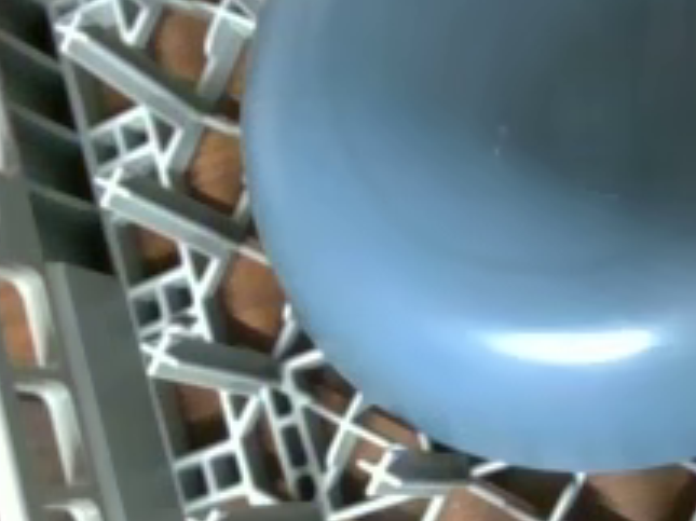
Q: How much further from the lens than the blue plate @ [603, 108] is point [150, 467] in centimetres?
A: 11.4
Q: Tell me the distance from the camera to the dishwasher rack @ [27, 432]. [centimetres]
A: 32.3
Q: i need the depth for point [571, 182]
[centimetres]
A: 24.8
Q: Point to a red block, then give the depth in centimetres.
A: Not in the image.
